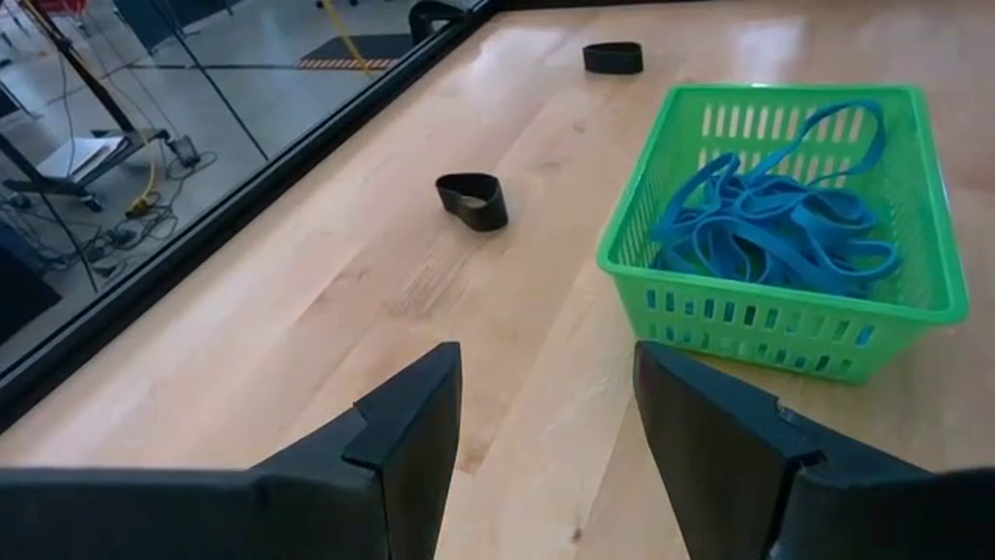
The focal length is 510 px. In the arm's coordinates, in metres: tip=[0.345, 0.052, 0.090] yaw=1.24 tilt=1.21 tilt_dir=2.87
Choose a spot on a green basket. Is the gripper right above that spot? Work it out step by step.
Green basket: pixel (779, 318)
Spot straight below the gripper: (577, 551)
Gap right in the picture ≈ 0.079 m
Gap up in the picture ≈ 0.054 m
Picture right, in the arm's axes = (cos(yaw), sin(yaw)) = (cos(1.24), sin(1.24)) = (0.325, 0.946)
Picture up, in the arm's axes = (-sin(yaw), cos(yaw)) = (-0.946, 0.325)
Move = gap right × picture right + gap up × picture up = 0.079 × (0.325, 0.946) + 0.054 × (-0.946, 0.325) = (-0.025, 0.092) m
Goal = tip + move = (0.345, 0.052) + (-0.025, 0.092) = (0.320, 0.144) m
Distance to move = √((-0.025)² + 0.092²) = 0.095 m
Lined up (within 0.02 m)? 0.095 ≥ 0.02, so no
